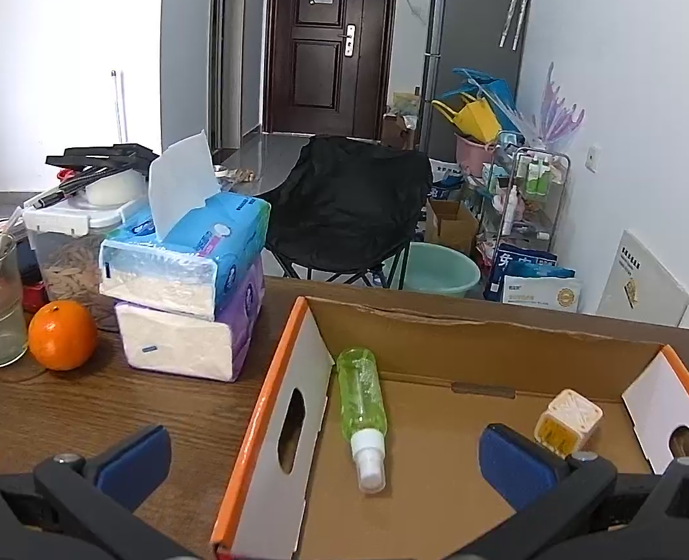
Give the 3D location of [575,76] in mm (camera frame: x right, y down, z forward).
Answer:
(993, -883, 1785)

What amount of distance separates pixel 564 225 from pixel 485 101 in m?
0.900

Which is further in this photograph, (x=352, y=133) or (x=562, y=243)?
(x=352, y=133)

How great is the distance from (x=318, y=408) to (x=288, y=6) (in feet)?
14.890

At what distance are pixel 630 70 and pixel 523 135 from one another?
2.405 feet

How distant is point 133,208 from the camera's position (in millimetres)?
390

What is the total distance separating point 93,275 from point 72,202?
7.4 cm

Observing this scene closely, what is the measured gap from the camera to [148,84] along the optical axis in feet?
7.619

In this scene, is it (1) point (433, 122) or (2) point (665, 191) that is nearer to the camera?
(2) point (665, 191)

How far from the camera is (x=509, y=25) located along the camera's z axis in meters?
2.466

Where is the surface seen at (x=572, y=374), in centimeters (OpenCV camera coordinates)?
(20.0, 7.9, 38.5)

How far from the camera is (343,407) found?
0.341m

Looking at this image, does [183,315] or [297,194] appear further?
[297,194]

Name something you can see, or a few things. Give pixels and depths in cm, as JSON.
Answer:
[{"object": "spray bottle", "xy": [362, 404], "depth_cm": 33.6}]

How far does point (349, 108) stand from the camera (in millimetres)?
4432

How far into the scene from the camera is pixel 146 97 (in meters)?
2.355

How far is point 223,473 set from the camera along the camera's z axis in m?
0.305

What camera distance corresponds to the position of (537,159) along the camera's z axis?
1.707m
